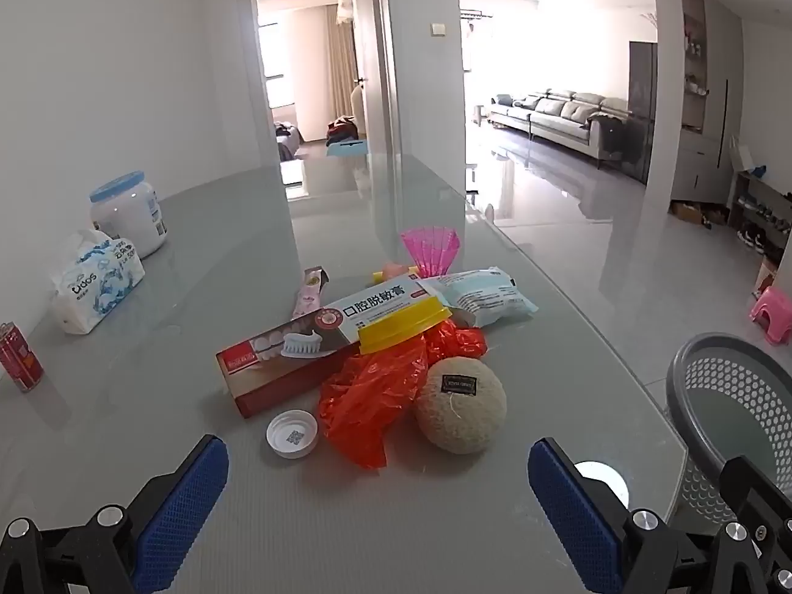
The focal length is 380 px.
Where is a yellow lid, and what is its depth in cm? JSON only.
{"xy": [402, 325], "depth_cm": 26.5}
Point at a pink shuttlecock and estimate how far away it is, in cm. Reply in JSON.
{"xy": [430, 249], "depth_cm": 39.1}
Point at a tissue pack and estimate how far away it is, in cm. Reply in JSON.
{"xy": [94, 285], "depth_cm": 43.0}
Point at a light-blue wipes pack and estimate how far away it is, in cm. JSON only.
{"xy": [491, 291], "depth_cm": 35.5}
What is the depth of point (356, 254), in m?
0.520
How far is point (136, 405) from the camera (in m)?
0.321
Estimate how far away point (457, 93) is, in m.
1.954
